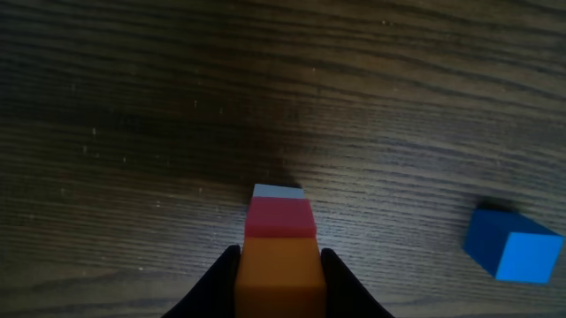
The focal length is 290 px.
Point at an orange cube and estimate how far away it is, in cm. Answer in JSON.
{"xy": [279, 290], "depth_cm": 7.8}
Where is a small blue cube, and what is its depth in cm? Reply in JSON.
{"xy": [511, 246], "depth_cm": 13.4}
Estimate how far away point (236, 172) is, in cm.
15.1
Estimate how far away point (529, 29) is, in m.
0.135
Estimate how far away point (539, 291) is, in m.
0.171
